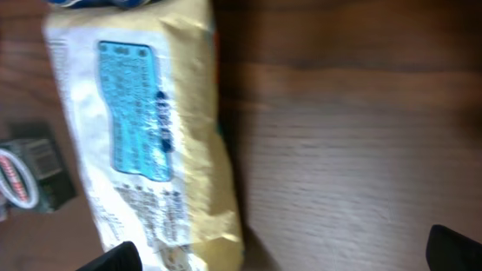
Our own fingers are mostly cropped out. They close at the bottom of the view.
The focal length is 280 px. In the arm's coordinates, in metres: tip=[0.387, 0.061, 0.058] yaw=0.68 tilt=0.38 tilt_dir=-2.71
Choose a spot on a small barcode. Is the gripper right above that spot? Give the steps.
Small barcode: at (42, 155)
Going straight down, the gripper lands at: (320, 180)
Error right in the picture ≈ -0.227 m
Error up in the picture ≈ -0.013 m, ignoring height (the point only appears above the landing spot because of the viewpoint)
Picture right, in the arm's axes = (cos(yaw), sin(yaw)) = (cos(0.68), sin(0.68)) = (0.778, 0.629)
Picture up, in the arm's axes = (-sin(yaw), cos(yaw)) = (-0.629, 0.778)
Move = error right × picture right + error up × picture up = -0.227 × (0.778, 0.629) + (-0.013) × (-0.629, 0.778) = (-0.168, -0.153) m
New position = tip + move = (0.387, 0.061) + (-0.168, -0.153) = (0.219, -0.092) m
Distance to move = √((-0.168)² + (-0.153)²) = 0.227 m
Lined up (within 0.02 m)? 0.227 ≥ 0.02, so no
